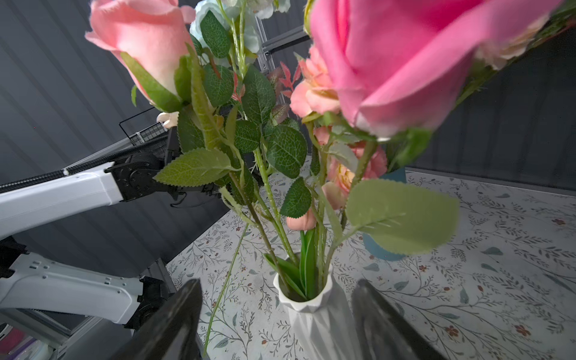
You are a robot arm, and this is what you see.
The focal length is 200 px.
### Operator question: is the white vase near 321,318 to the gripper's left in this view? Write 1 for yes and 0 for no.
0

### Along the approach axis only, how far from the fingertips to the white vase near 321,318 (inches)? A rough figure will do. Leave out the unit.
3

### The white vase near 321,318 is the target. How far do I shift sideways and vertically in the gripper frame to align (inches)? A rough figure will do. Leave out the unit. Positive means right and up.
(2, -5)

